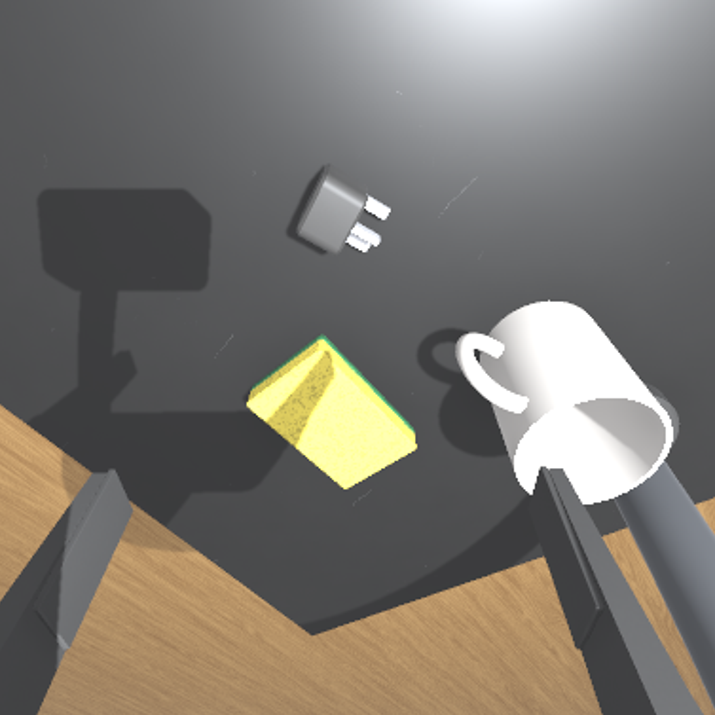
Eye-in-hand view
What's the camera's distance to the mug at (554, 378)? Reply in plain English.
Depth: 27.4 cm.
30 cm — is the sponge at (332, 414) closer than that to the camera?
no
How far does the charger at (338, 213) lie from the point of view of this shot? Reply in plain English.
The depth is 27.9 cm.
Along the viewing direction, how far away is the surface at (562, 105)? Reply in plain English.
I'd estimate 28.5 cm.
Guess how far the surface at (253, 59) is from the lens. Reply in plain English.
Around 27.5 cm.
Compute the depth of the surface at (670, 492) in camera coordinates. Reply in plain English.
It's about 30.7 cm away.
depth check: the surface at (480, 712) vs the surface at (492, 200), which is farther
Reply in plain English.
That's the surface at (480, 712).
